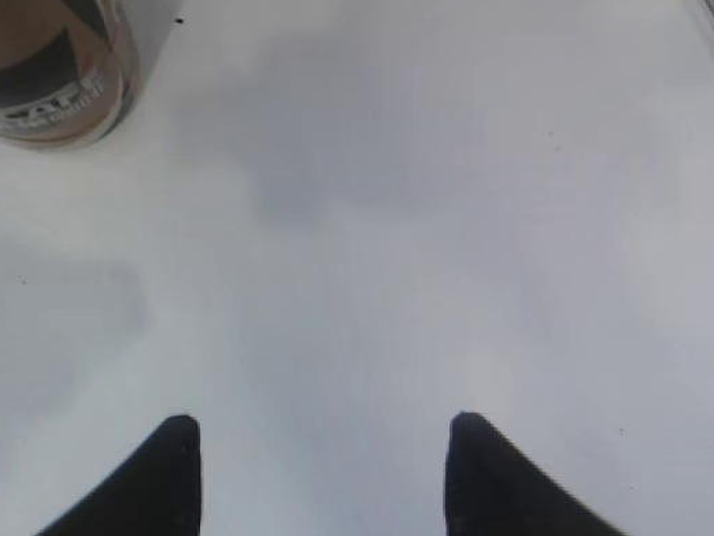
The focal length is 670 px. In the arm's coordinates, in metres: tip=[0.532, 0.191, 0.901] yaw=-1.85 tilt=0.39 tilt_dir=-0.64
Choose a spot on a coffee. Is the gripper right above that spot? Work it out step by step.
Coffee: pixel (18, 61)
Spot straight below the gripper: (270, 370)
Error right in the image ≈ -0.062 m
Error up in the image ≈ 0.079 m
Image right, in the arm's axes = (cos(yaw), sin(yaw)) = (cos(-1.85), sin(-1.85)) = (-0.276, -0.961)
Image up, in the arm's axes = (-sin(yaw), cos(yaw)) = (0.961, -0.276)
Move = error right × image right + error up × image up = -0.062 × (-0.276, -0.961) + 0.079 × (0.961, -0.276) = (0.093, 0.038) m
New position = tip + move = (0.532, 0.191) + (0.093, 0.038) = (0.625, 0.229) m
Length of the move = √(0.093² + 0.038²) = 0.100 m
Lined up (within 0.02 m)? 0.100 ≥ 0.02, so no
